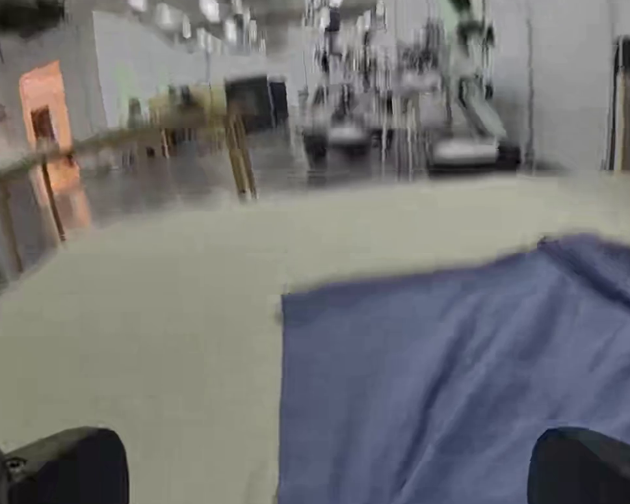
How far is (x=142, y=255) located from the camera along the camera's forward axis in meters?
0.806

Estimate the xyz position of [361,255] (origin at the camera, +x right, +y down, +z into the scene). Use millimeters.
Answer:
(83, 6, 653)

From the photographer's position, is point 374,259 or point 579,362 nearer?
point 579,362

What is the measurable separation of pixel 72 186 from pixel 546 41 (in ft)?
24.103

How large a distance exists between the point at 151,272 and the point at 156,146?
21.488ft

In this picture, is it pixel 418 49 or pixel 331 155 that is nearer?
pixel 418 49

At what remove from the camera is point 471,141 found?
247.4 cm

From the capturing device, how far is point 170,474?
0.278 meters

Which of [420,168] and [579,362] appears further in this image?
[420,168]

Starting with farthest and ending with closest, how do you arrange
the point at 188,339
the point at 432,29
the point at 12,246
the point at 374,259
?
the point at 432,29
the point at 12,246
the point at 374,259
the point at 188,339

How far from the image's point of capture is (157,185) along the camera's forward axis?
15.233 feet

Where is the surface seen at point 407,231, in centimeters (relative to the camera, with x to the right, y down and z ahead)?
(18.8, -4.1, 73.1)

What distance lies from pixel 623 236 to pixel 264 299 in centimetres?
71.7

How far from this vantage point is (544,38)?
255.3 centimetres

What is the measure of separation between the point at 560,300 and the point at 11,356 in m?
0.840

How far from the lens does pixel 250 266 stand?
2.180 feet

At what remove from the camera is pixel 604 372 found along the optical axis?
29.9cm

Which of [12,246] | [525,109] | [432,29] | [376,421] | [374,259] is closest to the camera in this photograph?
[376,421]

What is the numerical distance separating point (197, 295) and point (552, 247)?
593 millimetres

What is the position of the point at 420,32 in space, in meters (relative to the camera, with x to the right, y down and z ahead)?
(1.674, -3.549, 5.120)

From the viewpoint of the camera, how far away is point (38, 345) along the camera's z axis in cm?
49.3

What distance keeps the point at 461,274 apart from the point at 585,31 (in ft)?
9.973

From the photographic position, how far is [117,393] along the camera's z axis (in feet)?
1.261
